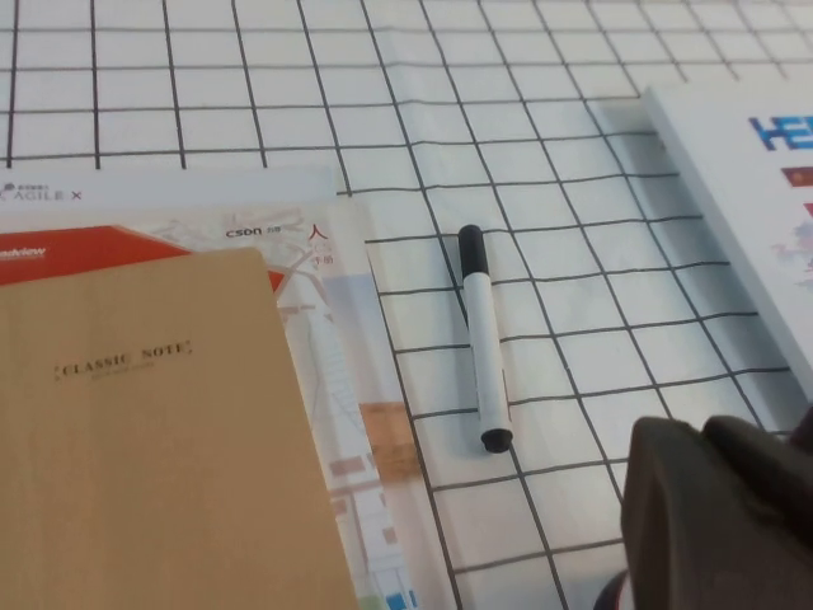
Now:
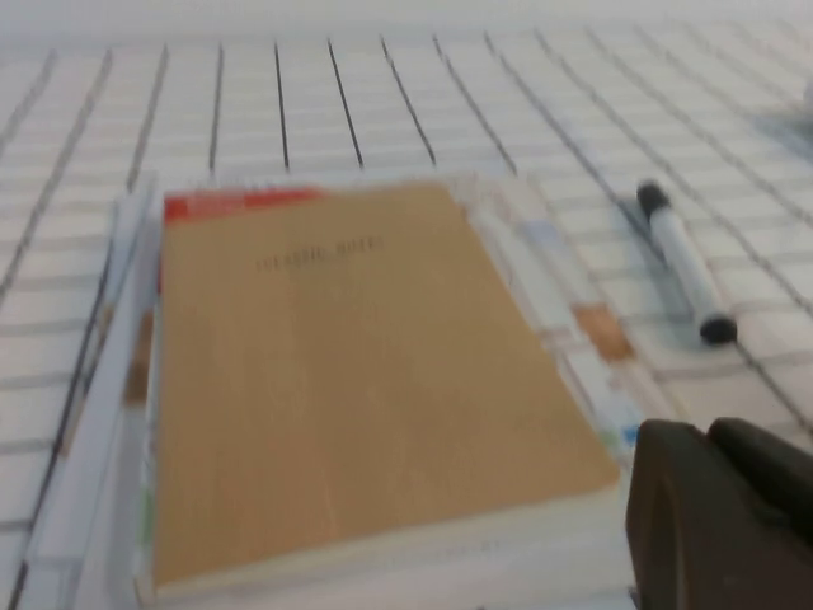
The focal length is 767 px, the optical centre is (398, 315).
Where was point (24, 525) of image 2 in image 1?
out of view
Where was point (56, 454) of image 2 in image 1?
out of view
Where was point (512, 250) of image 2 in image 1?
[322, 345]
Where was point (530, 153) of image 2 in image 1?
[365, 157]
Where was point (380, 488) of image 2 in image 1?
out of view
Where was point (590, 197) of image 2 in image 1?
[415, 233]
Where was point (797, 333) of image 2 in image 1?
[565, 435]
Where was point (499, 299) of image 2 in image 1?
[298, 438]
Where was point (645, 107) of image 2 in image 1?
[492, 92]
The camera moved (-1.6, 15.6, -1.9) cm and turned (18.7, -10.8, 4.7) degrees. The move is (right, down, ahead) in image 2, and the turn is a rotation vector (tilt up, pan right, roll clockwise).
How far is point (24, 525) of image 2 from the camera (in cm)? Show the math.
In image 1: out of view, so can't triangulate
Estimated depth ≈ 25.8 cm
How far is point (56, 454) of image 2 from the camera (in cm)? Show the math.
In image 1: out of view, so can't triangulate
Estimated depth ≈ 28.4 cm
